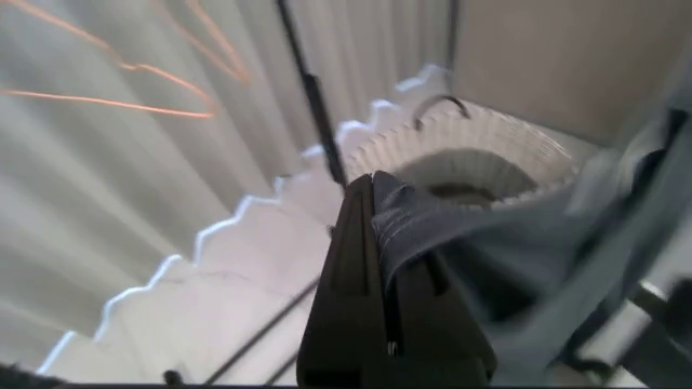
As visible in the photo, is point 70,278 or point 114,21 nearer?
point 114,21

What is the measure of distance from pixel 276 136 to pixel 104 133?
0.583 m

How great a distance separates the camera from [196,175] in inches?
49.80

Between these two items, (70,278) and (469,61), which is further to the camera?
(469,61)

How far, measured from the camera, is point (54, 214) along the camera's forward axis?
1.021 meters

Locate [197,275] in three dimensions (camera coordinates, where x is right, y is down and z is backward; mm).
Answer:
(-559, 301, -1340)

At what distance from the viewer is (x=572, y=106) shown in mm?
1349

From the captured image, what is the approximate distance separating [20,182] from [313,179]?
0.957 meters

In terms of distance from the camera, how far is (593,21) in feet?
3.788

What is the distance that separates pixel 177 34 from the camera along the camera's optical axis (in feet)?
3.261

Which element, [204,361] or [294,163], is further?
[294,163]

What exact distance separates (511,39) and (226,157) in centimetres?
120.6

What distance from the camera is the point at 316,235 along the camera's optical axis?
1.363 m

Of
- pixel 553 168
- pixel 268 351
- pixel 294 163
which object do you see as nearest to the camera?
pixel 553 168

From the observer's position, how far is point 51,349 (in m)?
1.227

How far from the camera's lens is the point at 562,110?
138.4 cm

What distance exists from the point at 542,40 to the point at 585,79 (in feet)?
0.693

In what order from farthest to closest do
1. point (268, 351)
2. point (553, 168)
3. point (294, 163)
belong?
point (294, 163) → point (268, 351) → point (553, 168)

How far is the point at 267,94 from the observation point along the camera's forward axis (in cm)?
126.7

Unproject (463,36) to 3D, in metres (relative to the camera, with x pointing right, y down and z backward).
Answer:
(0.519, -0.696, -1.516)

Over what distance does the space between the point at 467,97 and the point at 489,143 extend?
77.4 cm

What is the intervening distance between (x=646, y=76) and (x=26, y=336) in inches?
86.56

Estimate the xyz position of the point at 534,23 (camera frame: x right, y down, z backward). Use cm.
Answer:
(70.4, -63.9, -128.4)
